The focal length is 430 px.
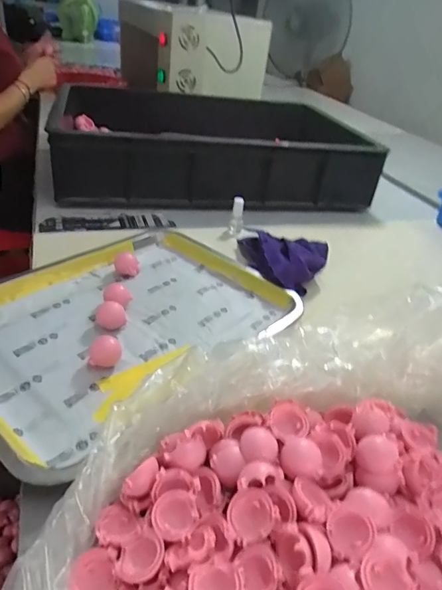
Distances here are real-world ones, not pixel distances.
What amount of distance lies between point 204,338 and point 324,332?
0.452 ft

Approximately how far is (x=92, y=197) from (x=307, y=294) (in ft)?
1.256

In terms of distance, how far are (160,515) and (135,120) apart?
957 millimetres

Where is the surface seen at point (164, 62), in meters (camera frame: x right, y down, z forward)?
(-0.146, -0.596, 1.110)

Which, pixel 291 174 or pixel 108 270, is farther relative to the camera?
pixel 291 174

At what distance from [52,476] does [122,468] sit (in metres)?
0.049

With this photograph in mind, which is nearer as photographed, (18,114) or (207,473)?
(207,473)

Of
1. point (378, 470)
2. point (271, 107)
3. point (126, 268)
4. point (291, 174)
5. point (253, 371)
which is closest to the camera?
point (378, 470)

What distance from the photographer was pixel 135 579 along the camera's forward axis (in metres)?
0.250

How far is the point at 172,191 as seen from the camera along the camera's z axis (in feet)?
2.341

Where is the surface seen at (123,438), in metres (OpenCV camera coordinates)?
(-0.071, 0.104, 0.312)

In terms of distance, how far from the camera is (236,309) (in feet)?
1.705

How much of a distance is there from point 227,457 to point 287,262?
299 mm

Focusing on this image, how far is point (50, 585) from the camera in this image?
0.238 metres

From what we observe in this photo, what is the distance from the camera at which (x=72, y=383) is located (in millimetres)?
389

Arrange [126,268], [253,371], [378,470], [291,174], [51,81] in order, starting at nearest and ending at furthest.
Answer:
[378,470]
[253,371]
[126,268]
[291,174]
[51,81]

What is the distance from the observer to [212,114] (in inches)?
39.40

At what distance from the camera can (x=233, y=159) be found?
2.316 feet

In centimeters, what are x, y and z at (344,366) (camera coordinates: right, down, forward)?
(10.5, 6.1, 36.8)

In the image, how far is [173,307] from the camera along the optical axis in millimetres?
500

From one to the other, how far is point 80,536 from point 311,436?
166mm

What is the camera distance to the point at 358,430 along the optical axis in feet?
1.055

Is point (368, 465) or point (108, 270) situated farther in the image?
point (108, 270)
